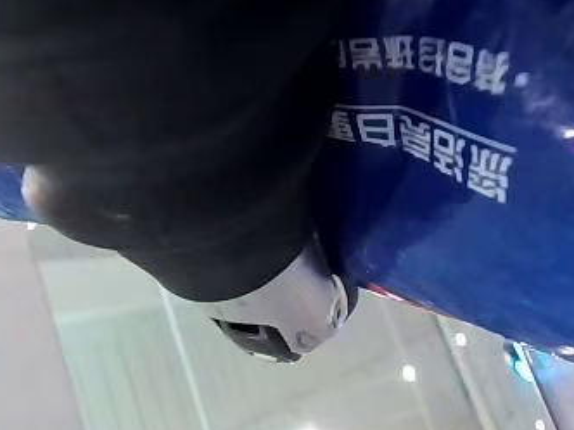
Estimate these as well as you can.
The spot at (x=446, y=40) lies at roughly 6.7 centimeters from the camera.
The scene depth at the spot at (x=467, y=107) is 6.8 centimeters.
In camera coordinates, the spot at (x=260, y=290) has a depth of 9.1 centimeters.
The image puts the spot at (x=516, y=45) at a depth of 6.1 centimeters.
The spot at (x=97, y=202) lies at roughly 6.7 centimeters from the camera.
